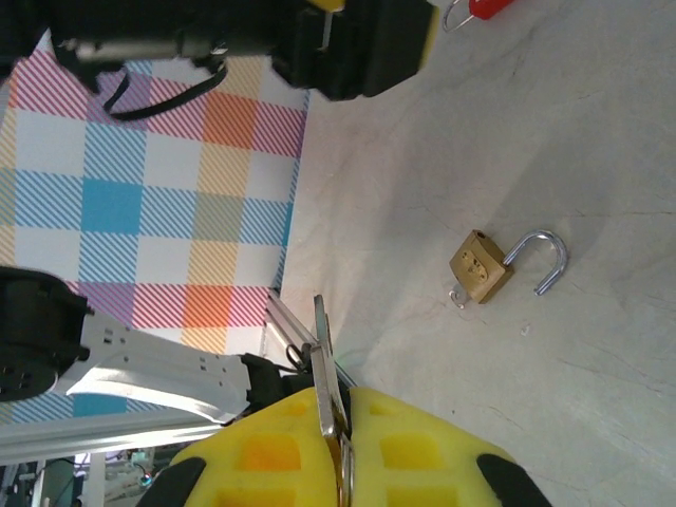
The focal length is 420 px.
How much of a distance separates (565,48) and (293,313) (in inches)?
21.63

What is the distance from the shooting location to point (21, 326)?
31.2 cm

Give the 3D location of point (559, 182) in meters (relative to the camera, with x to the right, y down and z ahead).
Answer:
(0.159, -0.051, 0.290)

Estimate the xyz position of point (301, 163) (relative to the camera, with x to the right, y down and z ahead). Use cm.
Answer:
(-5.5, -16.1, 72.8)

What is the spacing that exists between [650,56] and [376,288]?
32.2 centimetres

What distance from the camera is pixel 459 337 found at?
0.367m

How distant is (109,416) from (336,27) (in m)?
0.806

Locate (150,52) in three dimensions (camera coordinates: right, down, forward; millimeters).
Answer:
(-93, -103, 209)

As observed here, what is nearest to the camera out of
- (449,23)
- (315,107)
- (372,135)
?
(449,23)

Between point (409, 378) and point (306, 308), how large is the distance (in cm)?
27.5

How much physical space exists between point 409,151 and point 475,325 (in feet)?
0.663

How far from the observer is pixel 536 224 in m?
0.304

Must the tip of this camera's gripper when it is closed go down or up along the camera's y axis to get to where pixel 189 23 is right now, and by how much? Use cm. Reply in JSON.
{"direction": "up", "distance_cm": 15.2}

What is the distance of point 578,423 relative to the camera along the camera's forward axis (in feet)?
0.878

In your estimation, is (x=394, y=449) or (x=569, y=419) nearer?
(x=394, y=449)

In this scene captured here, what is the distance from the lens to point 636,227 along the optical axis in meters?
0.244

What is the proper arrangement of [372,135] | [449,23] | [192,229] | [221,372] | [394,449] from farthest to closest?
[192,229] > [372,135] > [221,372] > [449,23] > [394,449]

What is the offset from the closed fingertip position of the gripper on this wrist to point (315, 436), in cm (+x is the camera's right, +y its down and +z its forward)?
(-0.5, -0.3, -2.1)

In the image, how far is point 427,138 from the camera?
42.3cm

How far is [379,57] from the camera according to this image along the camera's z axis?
0.732 feet

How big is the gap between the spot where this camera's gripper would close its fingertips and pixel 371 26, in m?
0.196

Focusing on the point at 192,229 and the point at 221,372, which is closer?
the point at 221,372

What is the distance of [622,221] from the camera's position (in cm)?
25.1

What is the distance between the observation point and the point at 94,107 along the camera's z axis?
637 mm

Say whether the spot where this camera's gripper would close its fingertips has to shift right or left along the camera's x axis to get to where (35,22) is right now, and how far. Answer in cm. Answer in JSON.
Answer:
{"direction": "left", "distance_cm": 13.4}

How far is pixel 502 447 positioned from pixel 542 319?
107 mm

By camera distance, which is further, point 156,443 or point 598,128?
point 156,443
